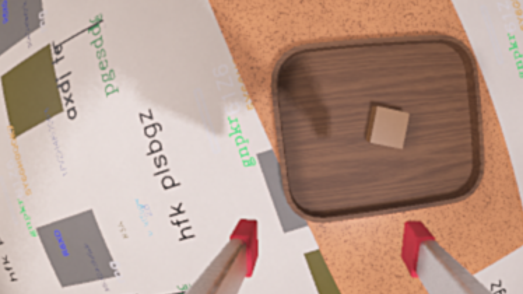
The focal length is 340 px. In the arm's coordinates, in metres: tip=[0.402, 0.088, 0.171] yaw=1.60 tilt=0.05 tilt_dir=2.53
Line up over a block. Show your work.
Block: at (388, 126)
Where the gripper would land: (315, 170)
Error right in the picture ≈ 0.067 m
Error up in the picture ≈ 0.046 m
Picture right, in the arm's axes = (cos(yaw), sin(yaw)) = (cos(1.60), sin(1.60)) = (-0.029, 1.000)
Picture up, in the arm's axes = (-sin(yaw), cos(yaw)) = (-1.000, -0.029)
Move = error right · picture right + error up · picture up = 0.067 · (-0.029, 1.000) + 0.046 · (-1.000, -0.029) = (-0.048, 0.066) m
Goal = tip + move = (0.402, 0.088) + (-0.048, 0.066) = (0.354, 0.154) m
Length of the move = √((-0.048)² + 0.066²) = 0.082 m
Lined up to begin with (within 0.02 m)? 0.082 ≥ 0.02, so no
